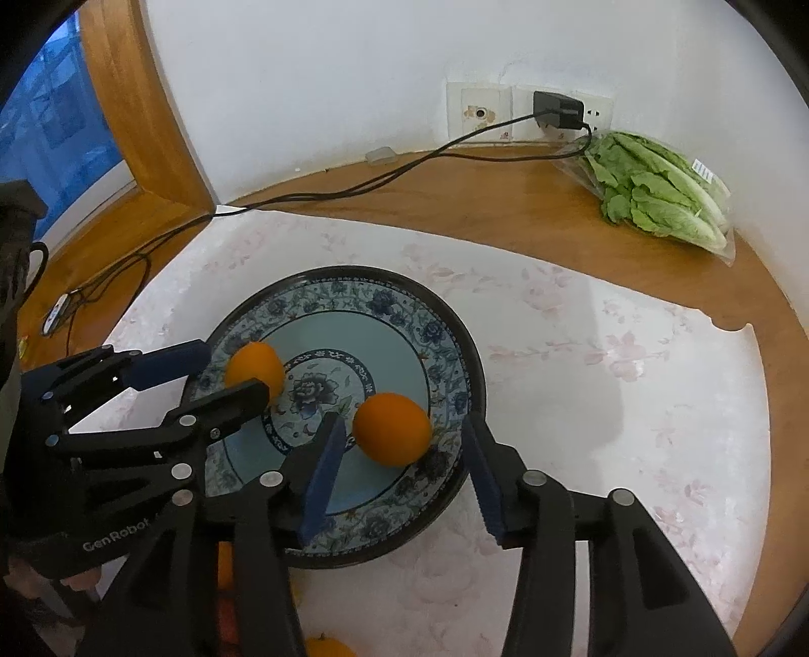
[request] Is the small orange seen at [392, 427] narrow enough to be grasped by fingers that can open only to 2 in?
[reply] yes
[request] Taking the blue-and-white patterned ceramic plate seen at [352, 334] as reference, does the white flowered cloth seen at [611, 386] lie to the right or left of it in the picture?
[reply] right
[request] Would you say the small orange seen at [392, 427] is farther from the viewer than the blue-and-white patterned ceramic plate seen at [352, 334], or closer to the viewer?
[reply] closer
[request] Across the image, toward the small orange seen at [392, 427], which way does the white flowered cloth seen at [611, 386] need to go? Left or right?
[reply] left
